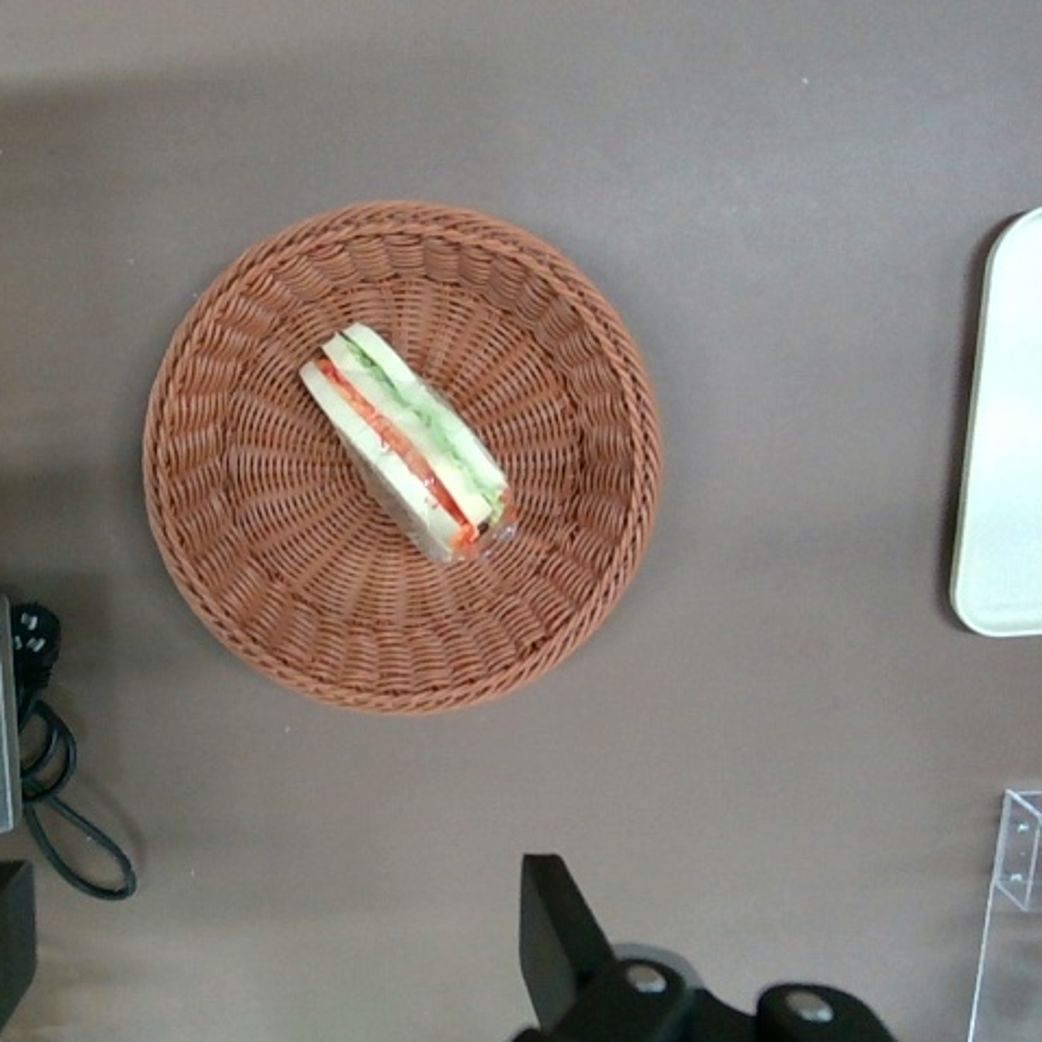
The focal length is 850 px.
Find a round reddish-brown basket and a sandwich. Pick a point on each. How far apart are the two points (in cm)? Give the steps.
Round reddish-brown basket: pixel (264, 526), depth: about 52.9 cm
Sandwich: pixel (408, 443), depth: about 43.3 cm
Difference across the image: about 9.8 cm
Depth difference = 52.9 - 43.3 = 9.6 cm
Distance = sqrt(difference across the image^2 + depth difference^2) = sqrt(9.8^2 + 9.6^2) = 13.7 cm
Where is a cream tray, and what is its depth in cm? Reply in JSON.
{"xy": [1030, 437], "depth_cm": 52.3}
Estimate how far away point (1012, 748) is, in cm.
57.9
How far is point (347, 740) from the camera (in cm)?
58.2
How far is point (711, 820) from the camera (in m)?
0.595
